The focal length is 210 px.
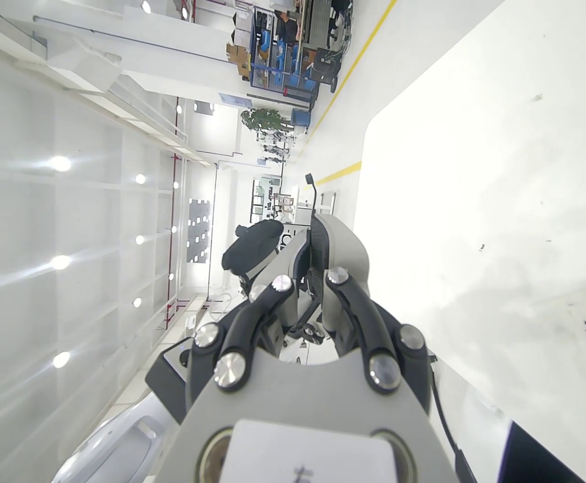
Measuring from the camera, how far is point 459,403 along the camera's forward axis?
3.297 ft

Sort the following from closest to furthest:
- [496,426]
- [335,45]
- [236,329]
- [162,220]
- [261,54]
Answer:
[236,329], [496,426], [335,45], [261,54], [162,220]

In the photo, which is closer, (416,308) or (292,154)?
(416,308)

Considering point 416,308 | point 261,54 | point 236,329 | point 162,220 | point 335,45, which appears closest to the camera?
point 236,329

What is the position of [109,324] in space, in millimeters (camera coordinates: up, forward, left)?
(-2173, 4520, 4457)

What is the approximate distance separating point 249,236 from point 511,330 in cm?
35.2

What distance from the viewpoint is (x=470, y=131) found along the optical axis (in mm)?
348

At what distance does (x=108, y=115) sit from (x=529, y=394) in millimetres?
6228

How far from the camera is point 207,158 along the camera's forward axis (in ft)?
21.552

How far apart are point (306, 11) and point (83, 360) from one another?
7.354 metres

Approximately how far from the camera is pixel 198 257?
6983 millimetres

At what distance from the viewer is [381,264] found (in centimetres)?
57.4

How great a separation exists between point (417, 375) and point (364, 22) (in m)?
3.732

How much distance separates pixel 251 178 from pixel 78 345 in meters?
5.573

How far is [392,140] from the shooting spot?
0.571 meters

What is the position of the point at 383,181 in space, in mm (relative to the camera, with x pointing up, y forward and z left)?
(130, 602, -215)

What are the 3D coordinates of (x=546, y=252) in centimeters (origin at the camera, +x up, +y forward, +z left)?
(-3.2, 24.1, -27.9)

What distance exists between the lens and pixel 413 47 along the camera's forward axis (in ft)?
5.341

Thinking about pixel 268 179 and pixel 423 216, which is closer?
pixel 423 216

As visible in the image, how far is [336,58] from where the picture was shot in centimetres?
329.7

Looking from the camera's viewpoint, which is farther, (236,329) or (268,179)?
(268,179)

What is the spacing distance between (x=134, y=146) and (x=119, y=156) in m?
0.556

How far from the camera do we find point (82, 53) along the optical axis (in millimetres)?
2902
